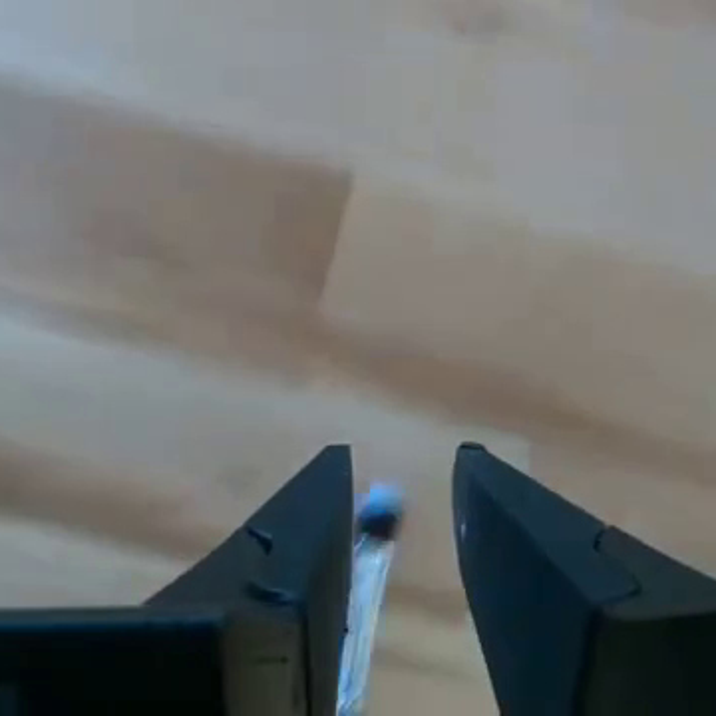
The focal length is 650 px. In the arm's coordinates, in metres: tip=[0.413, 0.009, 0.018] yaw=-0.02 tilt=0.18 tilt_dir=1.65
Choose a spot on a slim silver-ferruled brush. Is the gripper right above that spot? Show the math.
Slim silver-ferruled brush: pixel (380, 514)
Spot straight below the gripper: (405, 425)
Error right in the picture ≈ -0.005 m
Error up in the picture ≈ -0.020 m
Picture right, in the arm's axes = (cos(yaw), sin(yaw)) = (cos(-0.02), sin(-0.02)) = (1.000, -0.020)
Picture up, in the arm's axes = (-sin(yaw), cos(yaw)) = (0.020, 1.000)
Move = error right × picture right + error up × picture up = -0.005 × (1.000, -0.020) + (-0.020) × (0.020, 1.000) = (-0.005, -0.020) m
Goal = tip + move = (0.413, 0.009) + (-0.005, -0.020) = (0.408, -0.011) m
Length of the move = √((-0.005)² + (-0.020)²) = 0.021 m
Lined up (within 0.02 m)? 0.021 ≥ 0.02, so no
